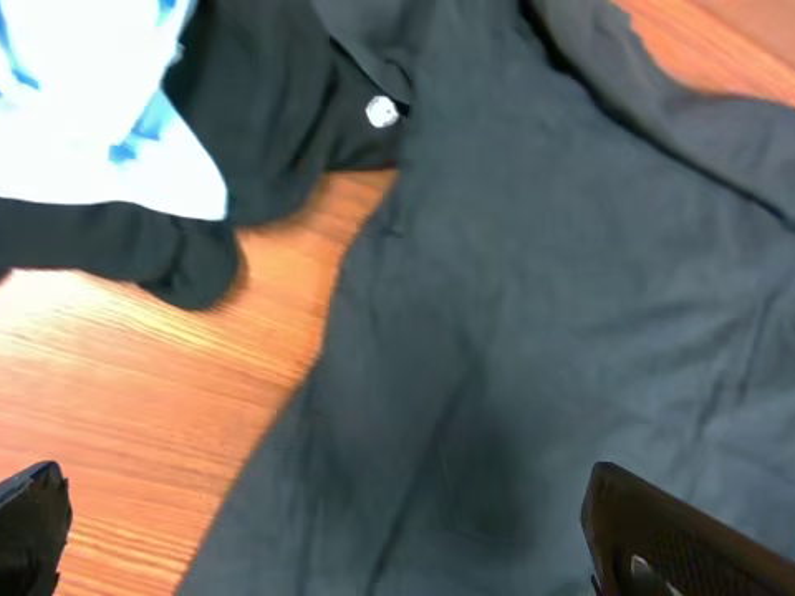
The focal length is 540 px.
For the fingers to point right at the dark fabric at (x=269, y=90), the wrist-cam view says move up.
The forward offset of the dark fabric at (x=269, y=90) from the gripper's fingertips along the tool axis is 264 mm.
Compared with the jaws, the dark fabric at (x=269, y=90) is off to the left.
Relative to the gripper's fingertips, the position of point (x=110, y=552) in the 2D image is lower.
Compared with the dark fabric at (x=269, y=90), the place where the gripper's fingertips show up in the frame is lower.
